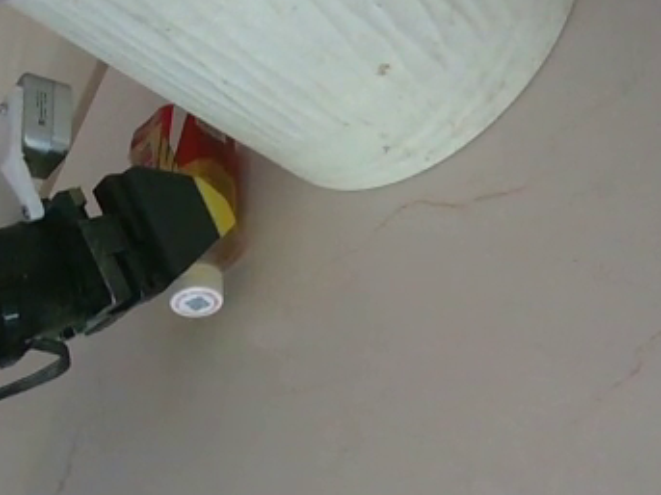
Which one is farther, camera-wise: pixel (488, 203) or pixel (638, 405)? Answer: pixel (488, 203)
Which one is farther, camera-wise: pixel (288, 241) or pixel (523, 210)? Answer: pixel (288, 241)
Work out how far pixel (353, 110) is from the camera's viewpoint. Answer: 0.353 metres
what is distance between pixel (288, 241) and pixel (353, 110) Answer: 0.118 metres
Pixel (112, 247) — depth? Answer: 0.370 metres
